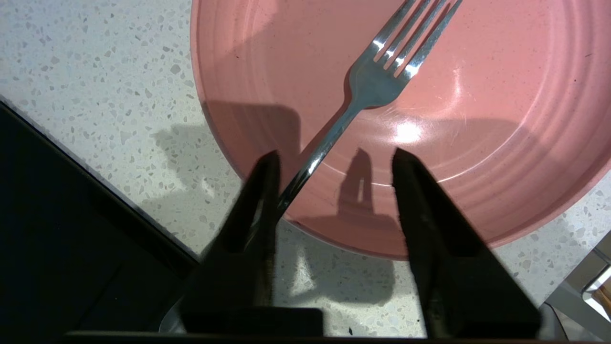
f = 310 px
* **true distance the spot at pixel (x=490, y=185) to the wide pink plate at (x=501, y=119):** 0.033 m.
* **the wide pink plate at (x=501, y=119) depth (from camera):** 0.151 m.
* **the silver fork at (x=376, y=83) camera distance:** 0.149 m.
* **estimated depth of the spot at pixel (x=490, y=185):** 0.148 m.
